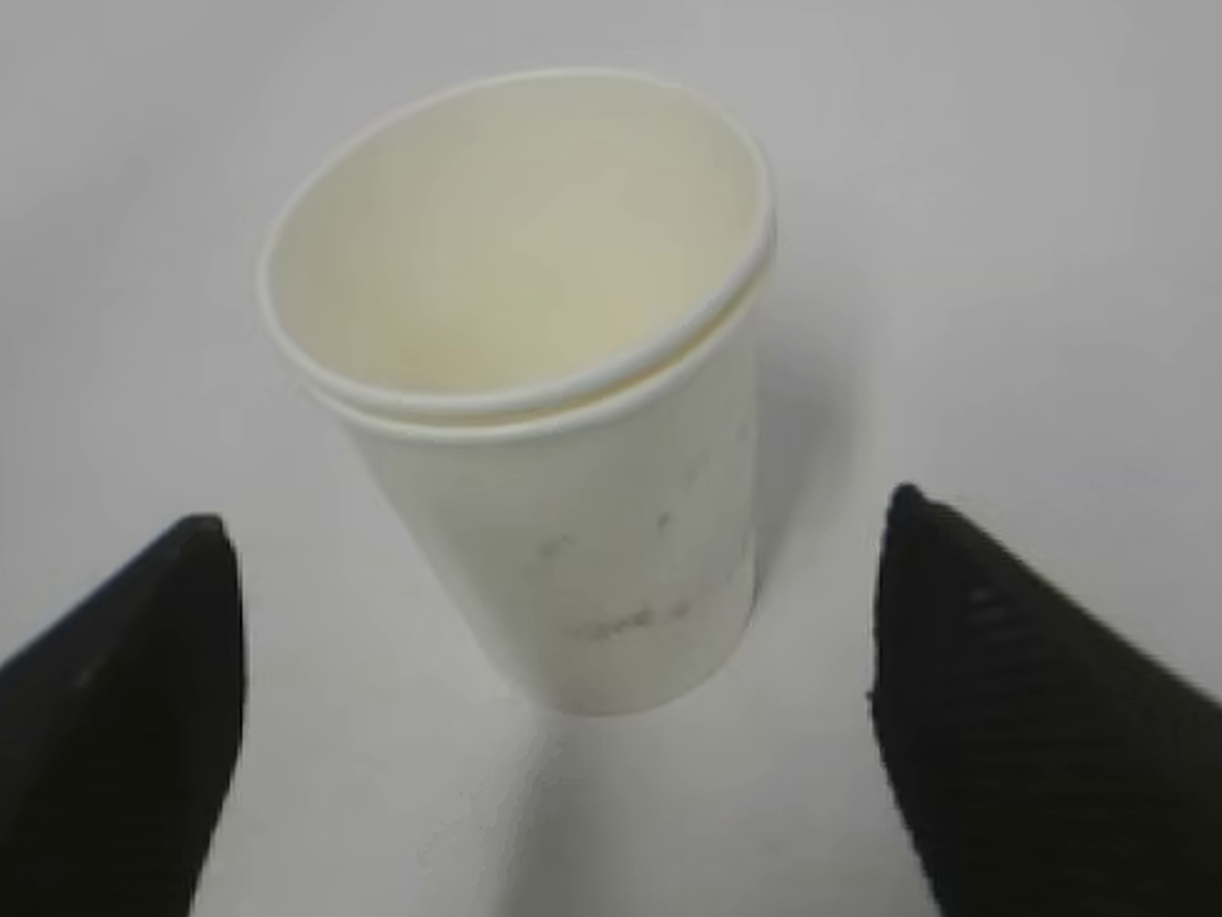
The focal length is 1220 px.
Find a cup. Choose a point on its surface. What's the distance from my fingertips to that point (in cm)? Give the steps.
Where the fingertips would meet: pixel (555, 579), depth: about 12.1 cm
Cup: pixel (516, 281), depth: about 19.9 cm
Forward = object depth - fingertip depth = 19.9 - 12.1 = 7.8 cm
Right of the fingertips: about -0.7 cm
Down from the fingertips: about -3.2 cm
Distance = sqrt(forward^2 + right^2 + down^2) = sqrt(7.8^2 + (-0.7)^2 + (-3.2)^2) = 8.5 cm
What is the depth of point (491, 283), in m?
0.197
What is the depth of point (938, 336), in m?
0.252
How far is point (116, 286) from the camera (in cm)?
32.0
